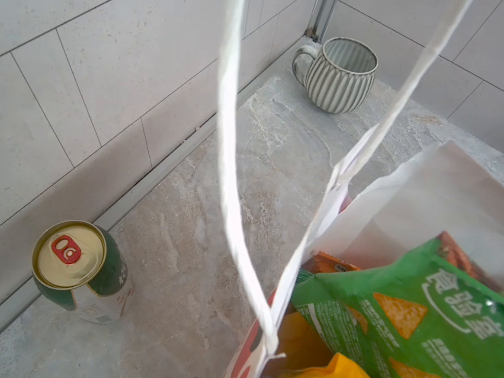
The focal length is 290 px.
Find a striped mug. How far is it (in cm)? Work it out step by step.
Location: (339, 77)
Edge pixels: (292, 61), (371, 84)
Span in pixels = √((371 - 292)² + (84 - 61)²) = 82 px
Real span ≈ 13.3 cm
Distance = focal length · real span / span in pixels = 290 · 13.3 / 82 = 47.0 cm
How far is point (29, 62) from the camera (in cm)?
21.7
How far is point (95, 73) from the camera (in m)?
0.267
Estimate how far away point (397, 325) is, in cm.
12.5
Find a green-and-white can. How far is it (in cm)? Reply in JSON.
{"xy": [79, 268], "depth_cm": 22.3}
